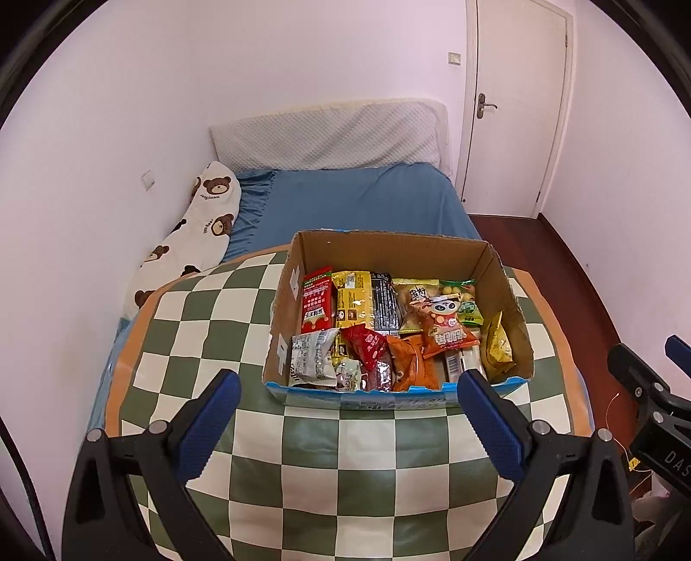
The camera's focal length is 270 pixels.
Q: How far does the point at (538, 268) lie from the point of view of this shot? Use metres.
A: About 1.532 metres
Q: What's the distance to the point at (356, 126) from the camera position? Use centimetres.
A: About 141.2 centimetres
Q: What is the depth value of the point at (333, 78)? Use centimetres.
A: About 121.9 centimetres
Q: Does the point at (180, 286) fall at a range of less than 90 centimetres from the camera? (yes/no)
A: Yes
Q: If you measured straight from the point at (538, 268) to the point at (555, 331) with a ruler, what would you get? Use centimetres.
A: About 149.7 centimetres
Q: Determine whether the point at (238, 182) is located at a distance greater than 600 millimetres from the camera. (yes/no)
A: Yes
